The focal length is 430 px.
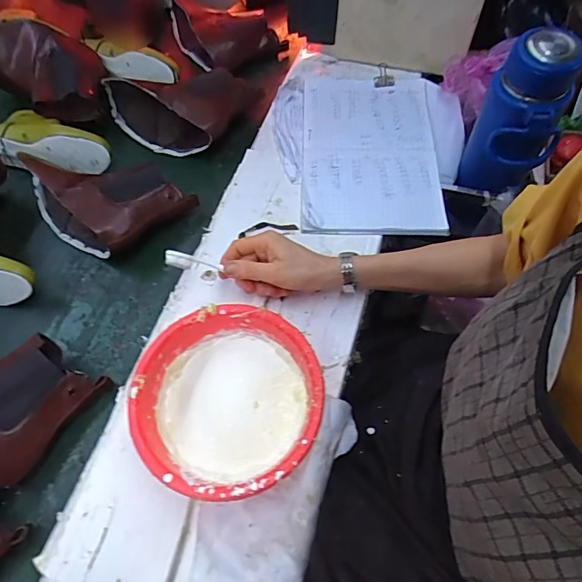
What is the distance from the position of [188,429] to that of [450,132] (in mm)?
608

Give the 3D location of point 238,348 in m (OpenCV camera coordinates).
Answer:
(-0.061, 0.067, 0.505)

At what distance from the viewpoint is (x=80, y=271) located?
0.634 metres

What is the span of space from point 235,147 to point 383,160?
250 mm

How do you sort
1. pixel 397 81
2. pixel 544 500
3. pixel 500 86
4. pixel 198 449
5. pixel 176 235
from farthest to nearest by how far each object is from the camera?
pixel 397 81 > pixel 176 235 > pixel 500 86 > pixel 198 449 > pixel 544 500

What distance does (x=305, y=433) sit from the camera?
0.415 m

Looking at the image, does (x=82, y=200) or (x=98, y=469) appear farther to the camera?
(x=82, y=200)

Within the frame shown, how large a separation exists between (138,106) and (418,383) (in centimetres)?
62.2

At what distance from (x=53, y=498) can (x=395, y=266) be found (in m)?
0.476

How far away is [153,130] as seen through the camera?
0.738m

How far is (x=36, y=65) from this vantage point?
747 millimetres

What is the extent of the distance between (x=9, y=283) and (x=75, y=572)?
1.163 ft

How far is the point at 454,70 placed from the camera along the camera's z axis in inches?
26.82

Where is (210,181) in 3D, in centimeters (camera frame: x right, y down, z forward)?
(-12.9, -17.6, 69.3)

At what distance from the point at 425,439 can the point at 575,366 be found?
0.257 meters

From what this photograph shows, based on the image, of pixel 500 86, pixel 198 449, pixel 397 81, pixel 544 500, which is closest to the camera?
pixel 544 500

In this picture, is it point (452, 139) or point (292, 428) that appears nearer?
point (292, 428)

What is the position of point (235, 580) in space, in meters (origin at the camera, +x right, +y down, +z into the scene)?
(-0.053, 0.277, 0.414)

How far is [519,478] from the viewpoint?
0.227m

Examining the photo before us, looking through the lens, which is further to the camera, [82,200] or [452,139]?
[452,139]

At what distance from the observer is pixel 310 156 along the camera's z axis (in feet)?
2.198

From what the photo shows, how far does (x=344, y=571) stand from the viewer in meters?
0.492

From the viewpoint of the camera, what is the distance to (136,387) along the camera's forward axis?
43.6 centimetres
